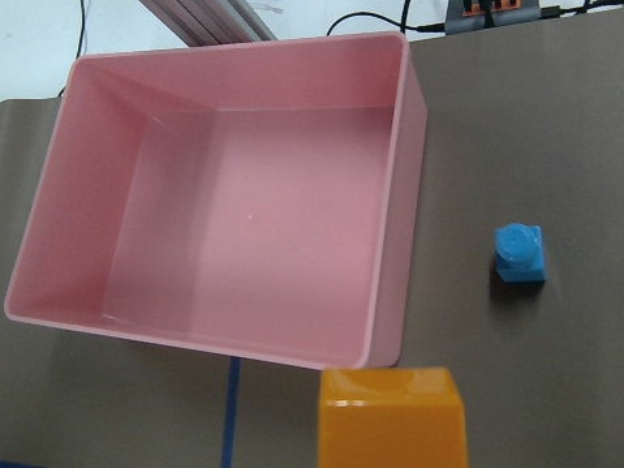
Q: Judging from the image, how far is the spot at pixel (401,131) from the box at pixel (388,227) (cm)? Reply in plain English.
A: Around 7.2 cm, point to point.
Q: From the viewpoint of this shot, is the spot at pixel (151,137) under 50 cm away? Yes or no?
A: No.
Q: I'm trying to figure out how much farther back the spot at pixel (104,172) is than the spot at pixel (401,131). Any idea (cm)? Reply in plain English.
A: I'd say 17.3 cm.
Q: Which is the far one, the spot at pixel (110,380) or the box at pixel (388,227)? Reply in plain English.
A: The farther one is the spot at pixel (110,380).
